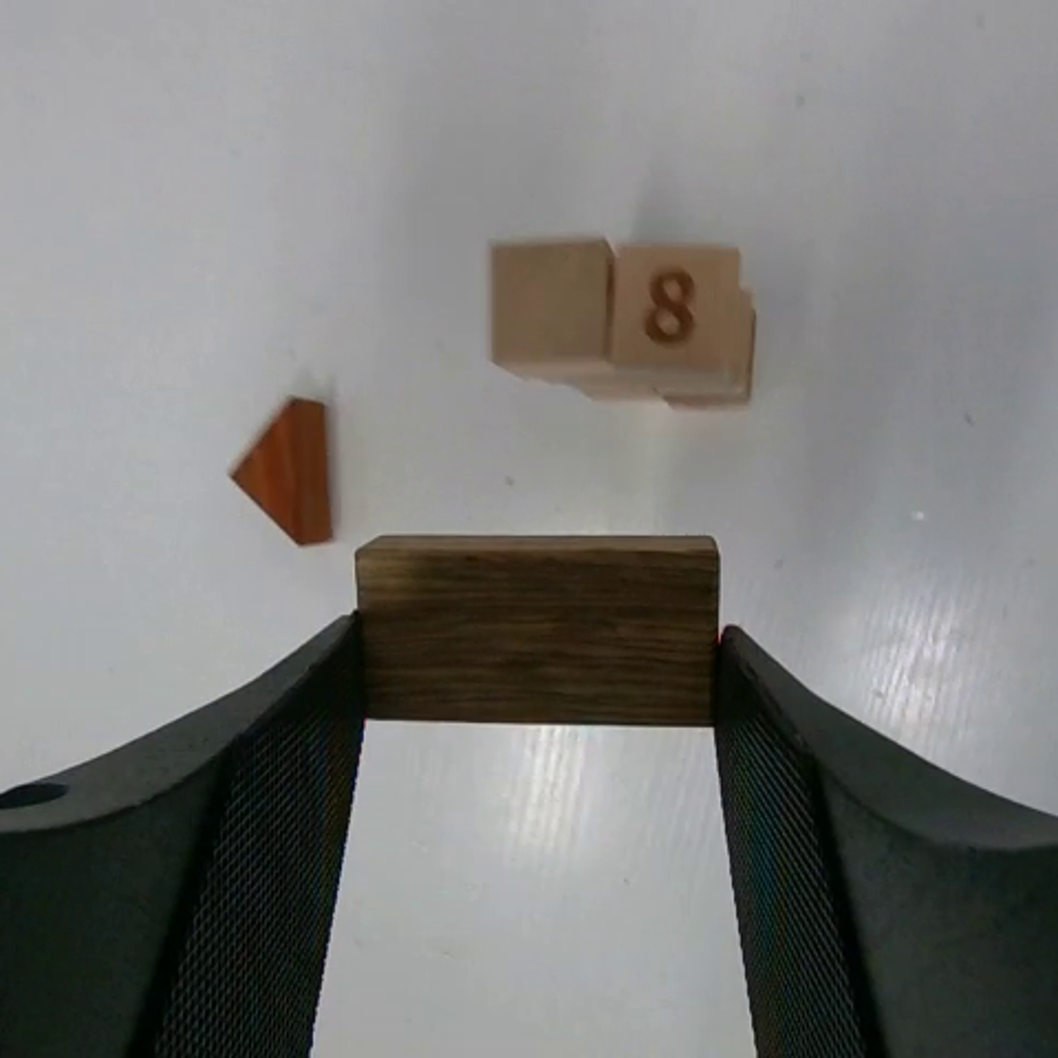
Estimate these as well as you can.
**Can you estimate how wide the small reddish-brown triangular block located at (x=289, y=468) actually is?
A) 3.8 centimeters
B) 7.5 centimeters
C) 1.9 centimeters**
A) 3.8 centimeters

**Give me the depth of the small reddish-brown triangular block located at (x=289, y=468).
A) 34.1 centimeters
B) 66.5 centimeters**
A) 34.1 centimeters

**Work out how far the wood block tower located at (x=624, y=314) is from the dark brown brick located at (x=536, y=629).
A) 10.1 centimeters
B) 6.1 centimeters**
A) 10.1 centimeters

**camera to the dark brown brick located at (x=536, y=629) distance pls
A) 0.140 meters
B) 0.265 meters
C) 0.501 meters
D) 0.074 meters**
A) 0.140 meters

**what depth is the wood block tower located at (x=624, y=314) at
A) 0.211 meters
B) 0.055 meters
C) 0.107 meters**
A) 0.211 meters

